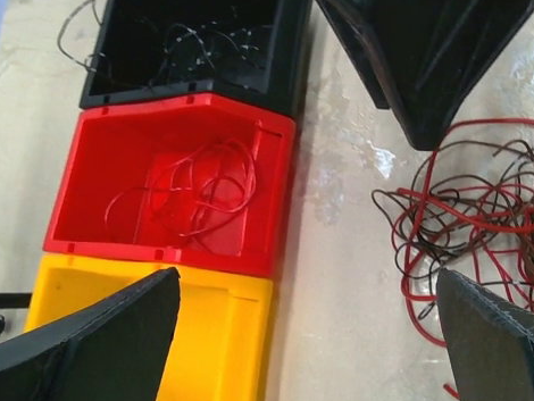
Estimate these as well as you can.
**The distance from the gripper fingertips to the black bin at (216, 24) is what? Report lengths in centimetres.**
The distance separating the black bin at (216, 24) from the fingertips is 34.5 cm.

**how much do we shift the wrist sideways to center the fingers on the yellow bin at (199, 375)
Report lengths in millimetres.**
To be in line with the yellow bin at (199, 375), the fingertips should slide 94 mm to the left.

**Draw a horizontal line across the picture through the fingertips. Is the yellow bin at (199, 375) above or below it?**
The yellow bin at (199, 375) appears below the fingertips in the picture.

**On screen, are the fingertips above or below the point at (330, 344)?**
The fingertips appear above the point at (330, 344) in the camera image.

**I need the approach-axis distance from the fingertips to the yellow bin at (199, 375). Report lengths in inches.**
Along where the gripper points, the separation between its tips and the yellow bin at (199, 375) is 2.1 in.

